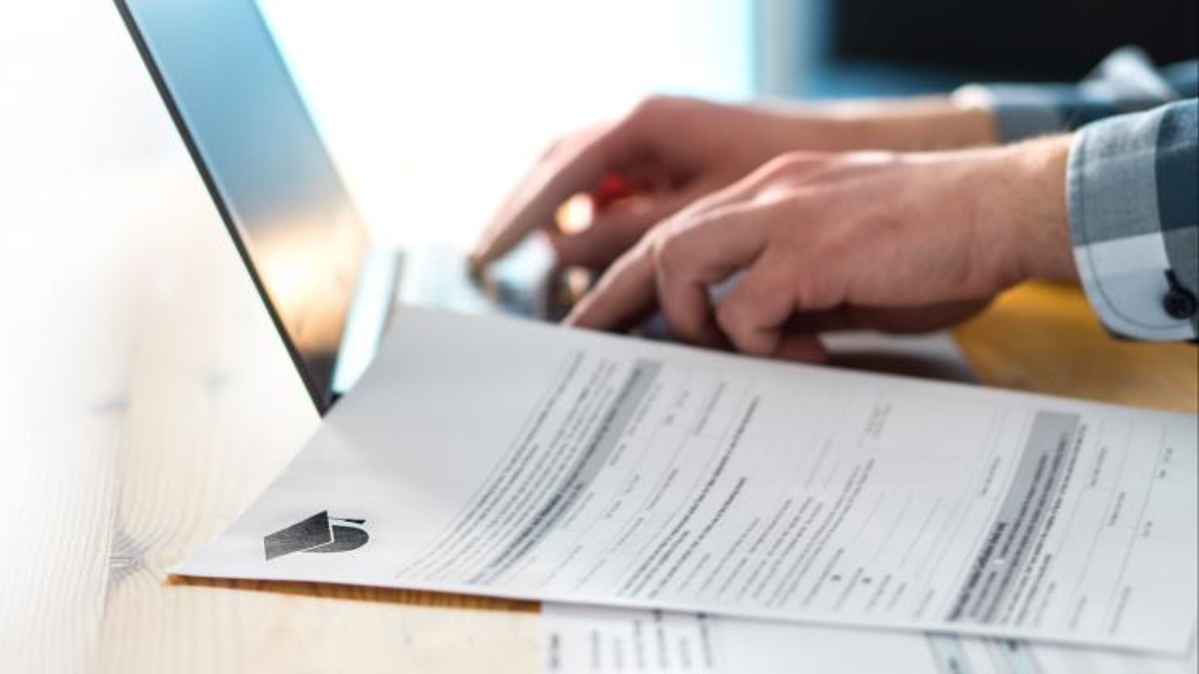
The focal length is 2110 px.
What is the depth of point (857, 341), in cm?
74.2
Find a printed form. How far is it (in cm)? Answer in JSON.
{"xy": [733, 494], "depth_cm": 59.4}
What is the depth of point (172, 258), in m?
0.808
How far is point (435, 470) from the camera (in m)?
0.606
